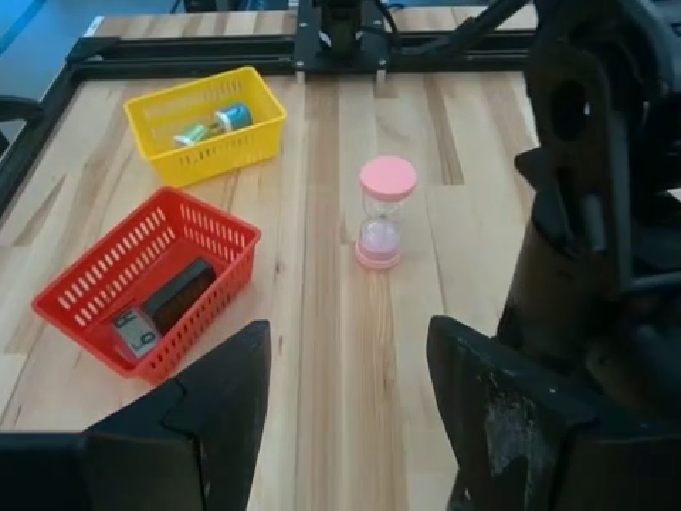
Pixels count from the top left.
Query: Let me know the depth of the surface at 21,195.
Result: 48.0cm
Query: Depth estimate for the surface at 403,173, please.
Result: 36.0cm
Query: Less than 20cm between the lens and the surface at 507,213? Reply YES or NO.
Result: NO
